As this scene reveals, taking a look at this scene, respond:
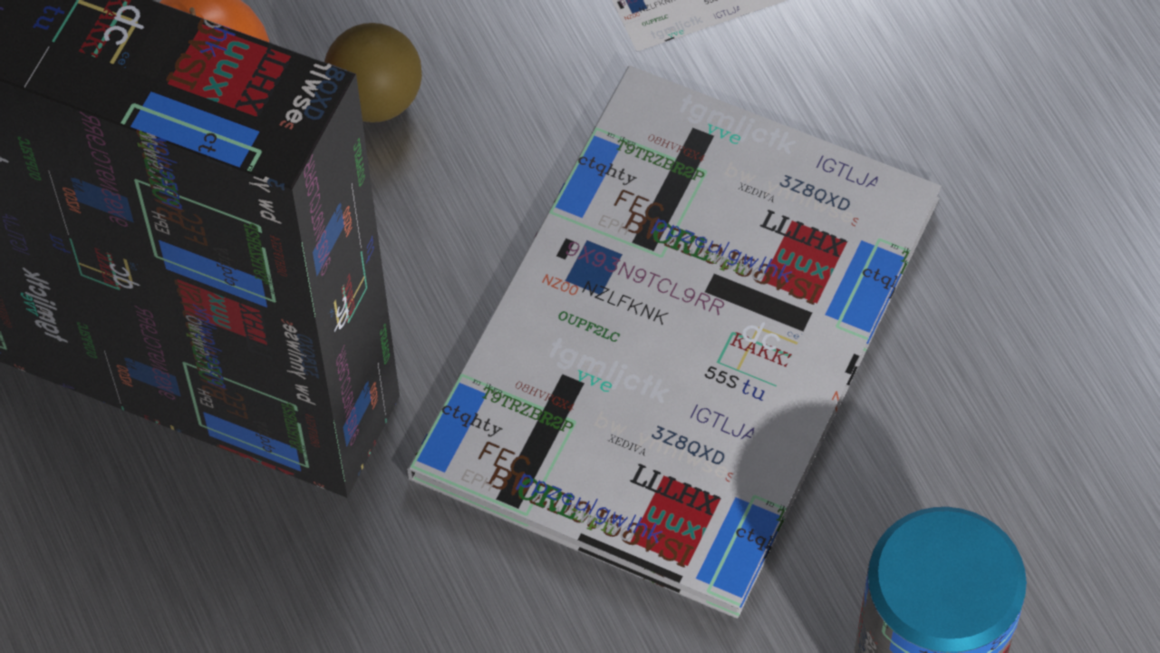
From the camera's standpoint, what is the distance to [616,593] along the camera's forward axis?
4.697 ft

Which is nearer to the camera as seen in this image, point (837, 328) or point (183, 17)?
point (183, 17)

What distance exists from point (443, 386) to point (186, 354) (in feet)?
0.477

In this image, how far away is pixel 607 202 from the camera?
151.6cm

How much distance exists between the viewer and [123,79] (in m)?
1.234

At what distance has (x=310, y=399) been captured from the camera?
54.16 inches

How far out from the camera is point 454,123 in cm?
155.3

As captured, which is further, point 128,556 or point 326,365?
point 128,556

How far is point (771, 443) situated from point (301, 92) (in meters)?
0.332

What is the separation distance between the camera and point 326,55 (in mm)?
1532

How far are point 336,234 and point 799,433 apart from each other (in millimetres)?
277

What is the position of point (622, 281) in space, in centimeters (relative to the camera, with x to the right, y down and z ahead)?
(2.0, -2.1, 149.5)

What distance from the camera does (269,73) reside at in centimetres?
123.5

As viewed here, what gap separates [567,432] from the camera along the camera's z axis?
1457 millimetres

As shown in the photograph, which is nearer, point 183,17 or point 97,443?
point 183,17

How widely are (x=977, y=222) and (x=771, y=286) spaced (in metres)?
0.111

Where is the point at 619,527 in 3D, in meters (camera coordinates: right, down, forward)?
(0.018, 0.092, 1.434)

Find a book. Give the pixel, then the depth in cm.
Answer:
(677, 339), 148.0 cm
